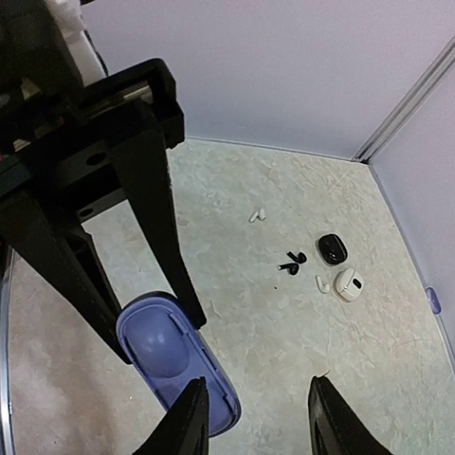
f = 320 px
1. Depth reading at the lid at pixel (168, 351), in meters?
Maybe 0.102 m.
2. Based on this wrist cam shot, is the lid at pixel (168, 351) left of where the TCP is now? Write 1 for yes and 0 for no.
1
